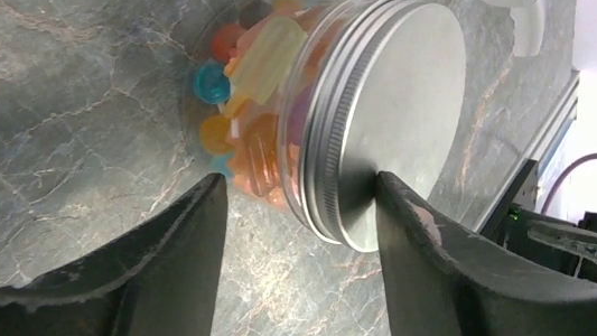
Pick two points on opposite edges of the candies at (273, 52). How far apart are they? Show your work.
Physical size ≈ 3.0 cm
Endpoints: (238, 101), (296, 21)
Size in pixels = √((296 - 238)² + (101 - 21)²) = 99 px
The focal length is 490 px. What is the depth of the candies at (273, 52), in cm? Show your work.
Depth = focal length × physical size / size in pixels = 490 × 3.0 / 99 = 14.8 cm
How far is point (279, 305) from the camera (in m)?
0.235
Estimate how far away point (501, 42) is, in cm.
40.6
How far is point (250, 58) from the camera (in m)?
0.149
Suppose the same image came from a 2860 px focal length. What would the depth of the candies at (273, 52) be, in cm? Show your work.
Depth = focal length × physical size / size in pixels = 2860 × 3.0 / 99 = 86.7 cm
